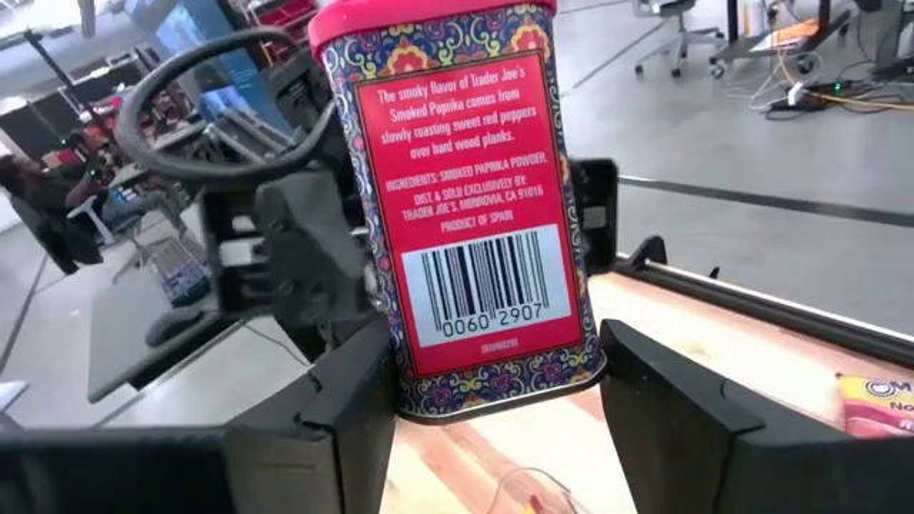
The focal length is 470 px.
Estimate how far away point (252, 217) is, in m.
0.197
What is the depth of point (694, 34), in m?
3.527
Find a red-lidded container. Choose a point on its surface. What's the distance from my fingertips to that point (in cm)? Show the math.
Where the fingertips would meet: at (502, 338), depth ~ 10.9 cm
Red-lidded container: at (439, 64), depth ~ 8.1 cm
Ahead = object depth - fingertip depth = 8.1 - 10.9 = -2.8 cm
Right of the fingertips ~ -1.4 cm
Down from the fingertips ~ -5.2 cm
Straight-line distance = sqrt(ahead**2 + right**2 + down**2) = sqrt((-2.8)**2 + (-1.4)**2 + (-5.2)**2) = 6.1 cm
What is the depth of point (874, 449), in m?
0.042
